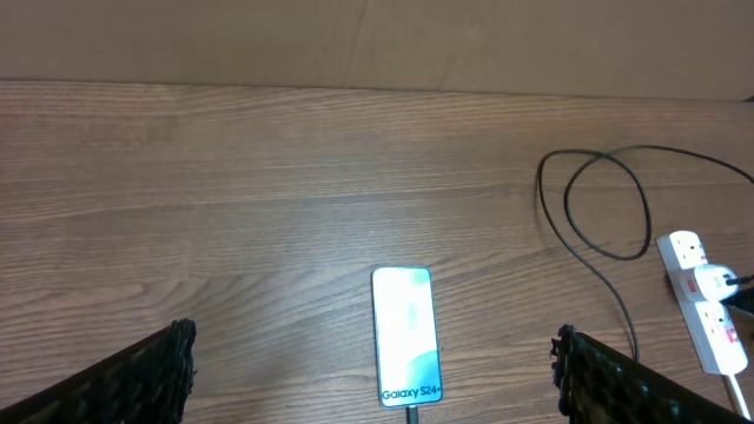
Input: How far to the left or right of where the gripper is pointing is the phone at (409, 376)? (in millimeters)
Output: right by 37 millimeters
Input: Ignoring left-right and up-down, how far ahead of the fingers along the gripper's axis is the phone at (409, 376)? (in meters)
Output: 0.244 meters
